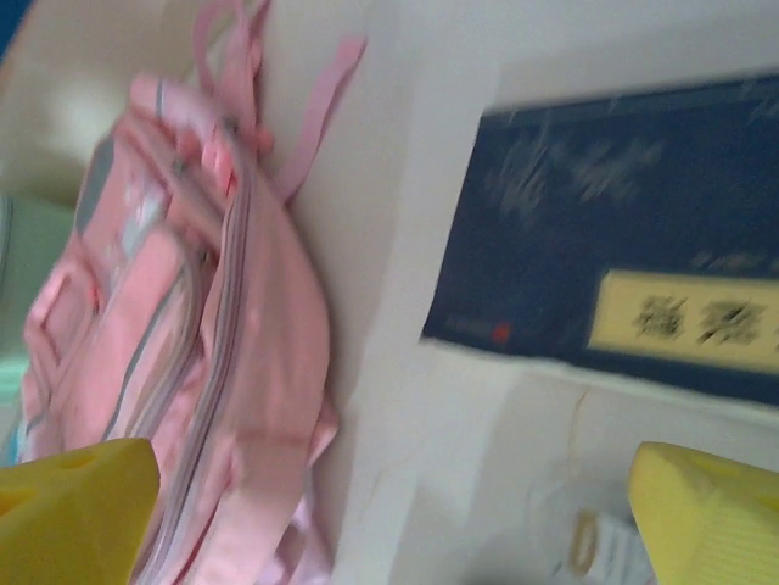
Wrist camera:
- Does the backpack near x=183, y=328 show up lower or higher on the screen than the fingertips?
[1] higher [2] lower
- 1
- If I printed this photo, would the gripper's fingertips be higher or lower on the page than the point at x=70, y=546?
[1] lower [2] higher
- 2
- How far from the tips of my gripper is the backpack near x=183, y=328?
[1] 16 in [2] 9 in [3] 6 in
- 2
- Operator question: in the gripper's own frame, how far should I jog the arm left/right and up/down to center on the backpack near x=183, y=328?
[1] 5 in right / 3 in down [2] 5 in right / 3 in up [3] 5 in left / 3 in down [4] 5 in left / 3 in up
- 3
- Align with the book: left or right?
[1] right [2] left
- 1
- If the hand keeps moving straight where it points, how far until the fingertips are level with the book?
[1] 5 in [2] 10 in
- 1
